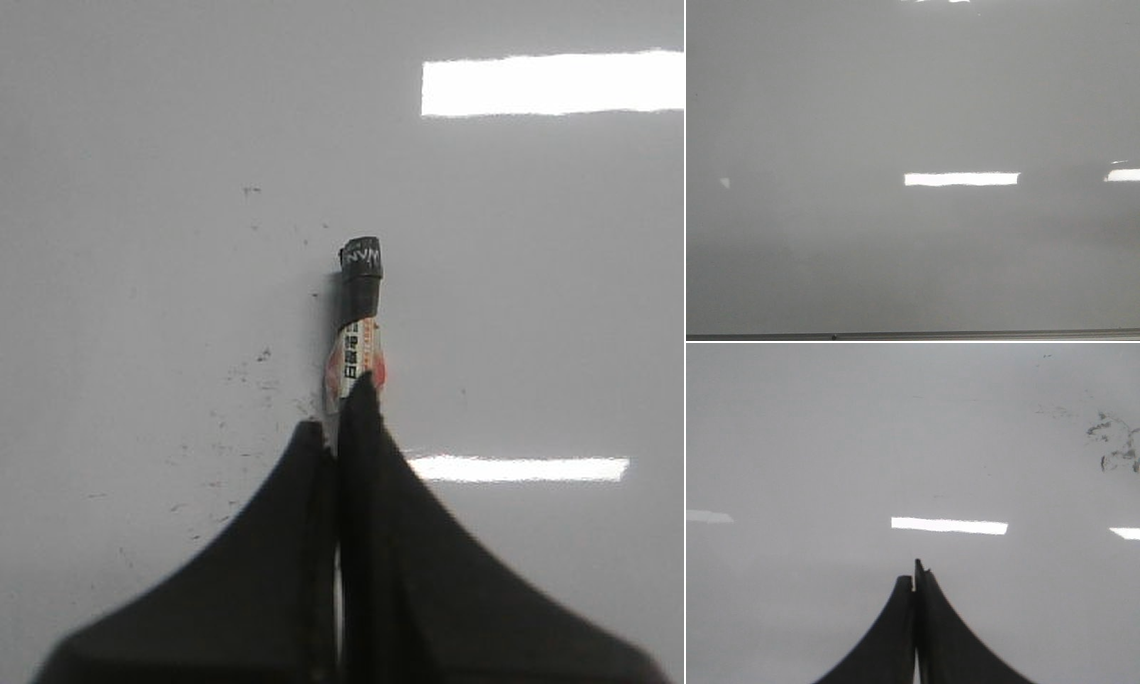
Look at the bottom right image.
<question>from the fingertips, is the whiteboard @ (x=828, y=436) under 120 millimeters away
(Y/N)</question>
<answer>N.</answer>
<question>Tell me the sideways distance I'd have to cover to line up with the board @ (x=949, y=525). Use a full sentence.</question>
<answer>The sideways correction needed to align the end effector with the board @ (x=949, y=525) is 3.2 centimeters right.</answer>
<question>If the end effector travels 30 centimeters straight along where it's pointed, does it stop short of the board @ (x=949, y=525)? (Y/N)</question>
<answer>N.</answer>
